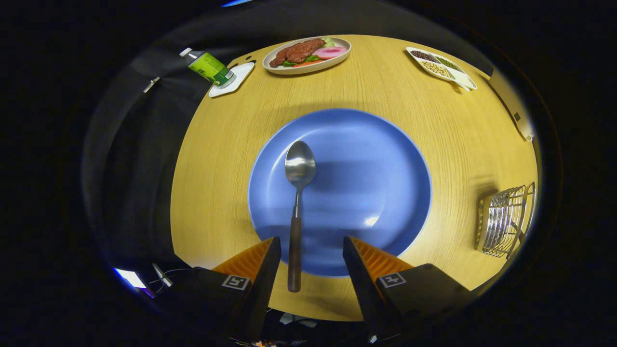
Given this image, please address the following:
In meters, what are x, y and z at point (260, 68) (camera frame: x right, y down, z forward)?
(-0.132, -0.322, 0.286)

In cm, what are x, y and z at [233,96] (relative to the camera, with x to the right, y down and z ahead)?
(-18.3, -22.0, 28.3)

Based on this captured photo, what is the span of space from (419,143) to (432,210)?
97 millimetres

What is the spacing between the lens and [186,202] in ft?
0.829

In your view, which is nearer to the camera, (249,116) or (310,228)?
(310,228)

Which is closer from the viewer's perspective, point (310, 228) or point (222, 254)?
point (310, 228)

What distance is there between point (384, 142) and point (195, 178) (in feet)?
1.107

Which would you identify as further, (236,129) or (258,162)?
(236,129)

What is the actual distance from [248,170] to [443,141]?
286 mm

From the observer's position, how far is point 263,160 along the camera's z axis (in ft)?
0.582

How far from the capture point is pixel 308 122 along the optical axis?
0.179 meters

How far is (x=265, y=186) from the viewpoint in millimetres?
182

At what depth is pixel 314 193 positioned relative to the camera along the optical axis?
17.9 cm

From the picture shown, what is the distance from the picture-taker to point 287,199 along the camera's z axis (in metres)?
0.183

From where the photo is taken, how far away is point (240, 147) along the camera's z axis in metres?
0.236

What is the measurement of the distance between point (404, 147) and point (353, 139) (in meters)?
0.061

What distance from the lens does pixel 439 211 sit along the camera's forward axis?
138 millimetres
